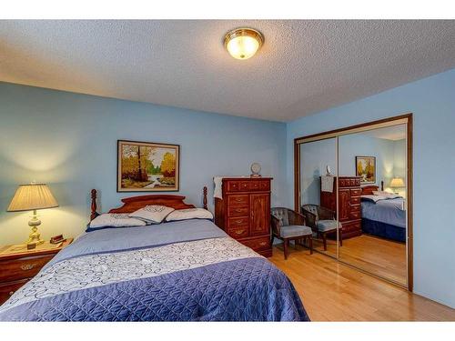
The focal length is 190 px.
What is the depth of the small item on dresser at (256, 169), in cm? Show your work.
Edge pixels: (255, 162), (255, 177)
Physical size ≈ 28.0 cm
Apparent size = 177 - 162 = 15 px
Distance = focal length · physical size / apparent size = 190 · 28.0 / 15 = 354.7 cm
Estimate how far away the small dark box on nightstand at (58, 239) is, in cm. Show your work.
Edge pixels: (49, 241), (64, 237)
Physical size ≈ 17.7 cm
Apparent size = √((64 - 49)² + (241 - 237)²) = 16 px
Distance = focal length · physical size / apparent size = 190 · 17.7 / 16 = 210.2 cm
